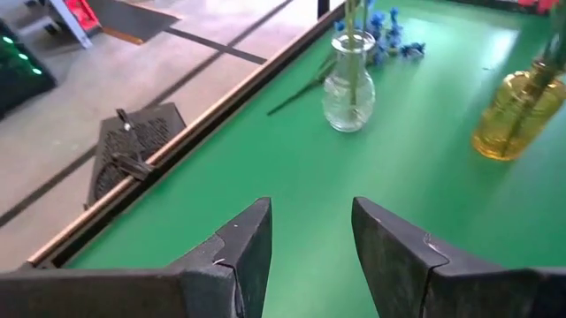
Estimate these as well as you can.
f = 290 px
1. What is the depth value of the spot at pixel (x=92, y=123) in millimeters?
1849 millimetres.
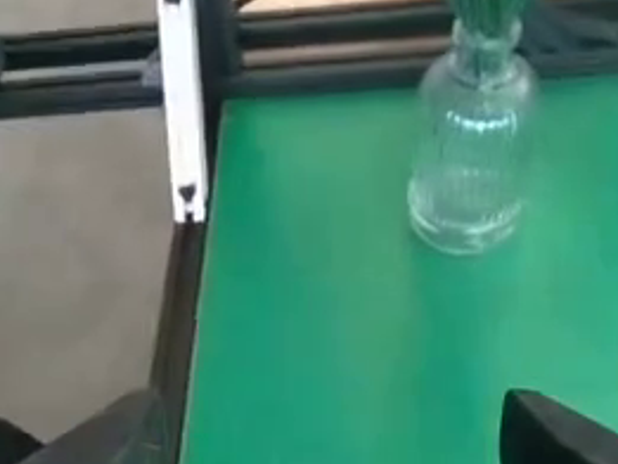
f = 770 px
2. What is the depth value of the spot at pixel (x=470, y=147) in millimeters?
376 millimetres.
